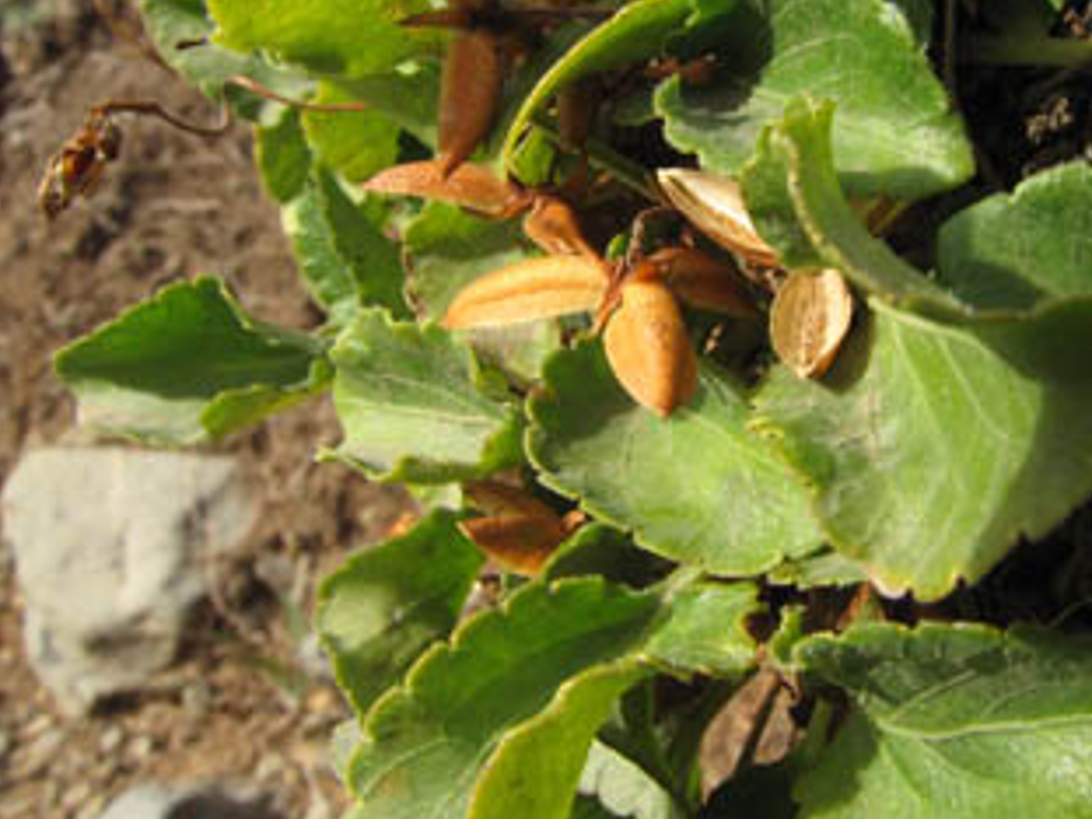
How wide should I open the fingers to get around the brown seed pod at x=530, y=292?
0.4 centimetres
Give an estimate of the overall length of the brown seed pod at x=530, y=292.
1.1 centimetres
What is the Euclidean distance between the brown seed pod at x=530, y=292 and the reddish brown pod cluster at x=638, y=278?
0.9 centimetres
distance camera the brown seed pod at x=530, y=292
Options: 7.1 centimetres | 13.1 centimetres
13.1 centimetres
Longest visible extent of the reddish brown pod cluster at x=638, y=278?
Options: 3.2 centimetres | 5.3 centimetres
3.2 centimetres
